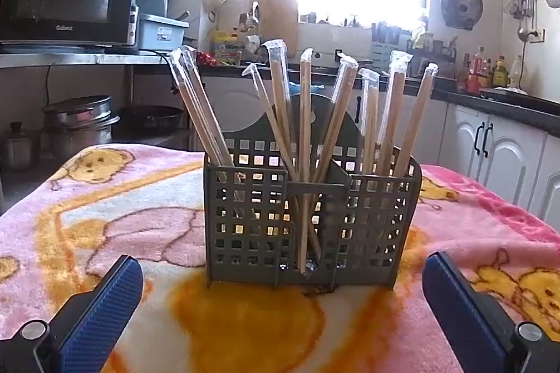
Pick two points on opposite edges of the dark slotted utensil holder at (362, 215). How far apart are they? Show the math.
True span ≈ 17.5 cm
Edges: (205, 205), (417, 199)
Span in the image = sqrt((417 - 205)^2 + (205 - 199)^2) = 212 px
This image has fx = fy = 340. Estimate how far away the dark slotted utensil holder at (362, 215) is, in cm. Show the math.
Distance = focal length * true span / span in the image = 340 * 17.5 / 212 = 28.1 cm
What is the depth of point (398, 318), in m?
0.25
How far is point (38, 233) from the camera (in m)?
0.31
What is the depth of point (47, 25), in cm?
61.8
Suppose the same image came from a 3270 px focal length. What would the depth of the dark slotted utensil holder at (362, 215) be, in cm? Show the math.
Distance = focal length * true span / span in the image = 3270 * 17.5 / 212 = 269.9 cm
